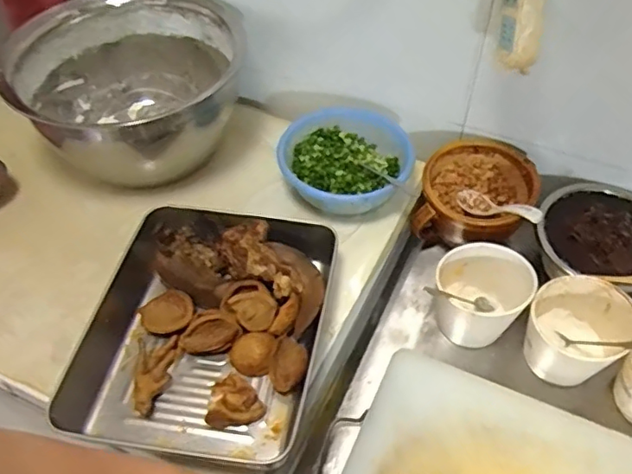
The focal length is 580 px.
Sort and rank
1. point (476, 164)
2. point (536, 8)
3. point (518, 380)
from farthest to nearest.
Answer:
point (476, 164), point (518, 380), point (536, 8)

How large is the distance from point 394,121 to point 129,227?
0.39 m

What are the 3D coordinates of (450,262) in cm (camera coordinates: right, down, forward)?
(16.9, 3.2, 71.6)

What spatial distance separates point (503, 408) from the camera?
2.118ft

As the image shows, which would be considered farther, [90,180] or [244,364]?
[90,180]

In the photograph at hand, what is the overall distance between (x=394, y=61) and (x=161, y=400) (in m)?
0.55

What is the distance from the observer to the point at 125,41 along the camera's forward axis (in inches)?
34.69

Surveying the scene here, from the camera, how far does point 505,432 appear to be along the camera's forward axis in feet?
2.06

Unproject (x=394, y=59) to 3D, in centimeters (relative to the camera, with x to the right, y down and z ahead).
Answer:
(11.3, -25.2, 82.5)

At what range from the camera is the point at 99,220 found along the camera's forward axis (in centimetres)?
76.7

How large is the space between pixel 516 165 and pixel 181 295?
0.48m

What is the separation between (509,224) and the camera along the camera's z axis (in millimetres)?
723

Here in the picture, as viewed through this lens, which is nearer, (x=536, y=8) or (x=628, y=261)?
(x=536, y=8)

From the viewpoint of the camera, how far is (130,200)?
0.79 m

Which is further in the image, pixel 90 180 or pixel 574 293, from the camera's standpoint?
pixel 90 180

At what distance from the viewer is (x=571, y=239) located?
2.404 feet

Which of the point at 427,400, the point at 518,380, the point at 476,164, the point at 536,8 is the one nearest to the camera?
the point at 536,8

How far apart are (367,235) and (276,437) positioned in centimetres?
29.2

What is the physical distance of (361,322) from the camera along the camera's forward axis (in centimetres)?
74.3

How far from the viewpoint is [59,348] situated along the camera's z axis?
645mm

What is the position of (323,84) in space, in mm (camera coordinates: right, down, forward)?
(13, -237, 905)

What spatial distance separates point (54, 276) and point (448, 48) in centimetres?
58.1

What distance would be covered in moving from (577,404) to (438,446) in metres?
0.21
